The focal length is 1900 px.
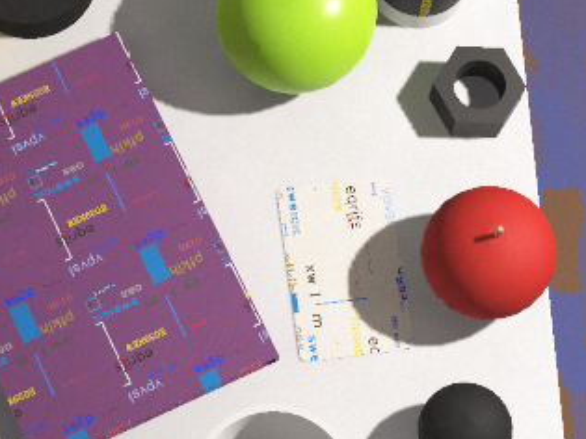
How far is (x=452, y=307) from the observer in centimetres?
87.4

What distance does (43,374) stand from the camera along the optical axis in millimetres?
874

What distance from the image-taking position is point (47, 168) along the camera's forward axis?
0.903m

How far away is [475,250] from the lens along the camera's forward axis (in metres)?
0.853

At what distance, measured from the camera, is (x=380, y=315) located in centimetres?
89.9

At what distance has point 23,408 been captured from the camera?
869mm

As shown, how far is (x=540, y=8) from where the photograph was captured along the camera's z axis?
1718 millimetres

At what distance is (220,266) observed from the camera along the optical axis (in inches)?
35.15

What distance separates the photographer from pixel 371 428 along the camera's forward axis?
883mm
